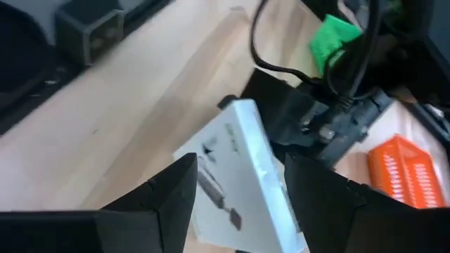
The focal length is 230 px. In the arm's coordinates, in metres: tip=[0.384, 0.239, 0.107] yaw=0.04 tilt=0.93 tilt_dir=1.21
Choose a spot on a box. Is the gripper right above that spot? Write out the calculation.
Box: at (242, 175)
Spot straight below the gripper: (174, 199)
Gap right in the image ≈ 0.012 m
Gap up in the image ≈ 0.001 m
Image right, in the arm's axes = (cos(yaw), sin(yaw)) = (cos(0.04), sin(0.04)) = (0.999, 0.040)
Image up, in the arm's axes = (-sin(yaw), cos(yaw)) = (-0.040, 0.999)
Move = gap right × image right + gap up × image up = 0.012 × (0.999, 0.040) + 0.001 × (-0.040, 0.999) = (0.012, 0.001) m
Target = tip + move = (0.384, 0.239) + (0.012, 0.001) = (0.396, 0.240) m
Length of the move = √(0.012² + 0.001²) = 0.012 m
Lined up (within 0.02 m)? 0.012 < 0.02, so yes
